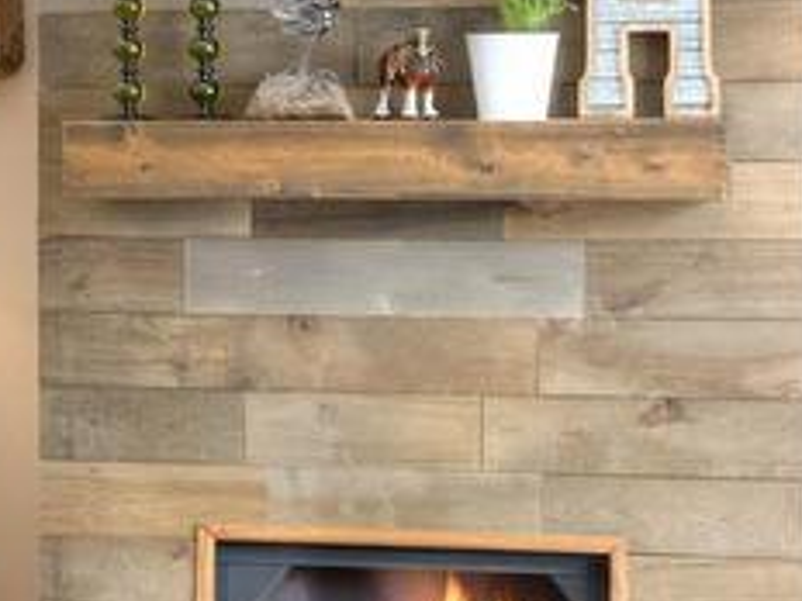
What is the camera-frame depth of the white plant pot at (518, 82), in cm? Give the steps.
Edges: (467, 58), (558, 58)
Physical span parallel to the image plane ≈ 16.3 cm
Span in the image = 558 - 467 = 91 px
Focal length ≈ 2000 px
Depth = focal length * physical span / span in the image = 2000 * 16.3 / 91 = 358.2 cm
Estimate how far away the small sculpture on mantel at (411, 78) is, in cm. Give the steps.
Edges: (418, 26), (418, 119)
Physical span parallel to the image plane ≈ 17.1 cm
Span in the image = 119 - 26 = 93 px
Depth = focal length * physical span / span in the image = 2000 * 17.1 / 93 = 367.7 cm
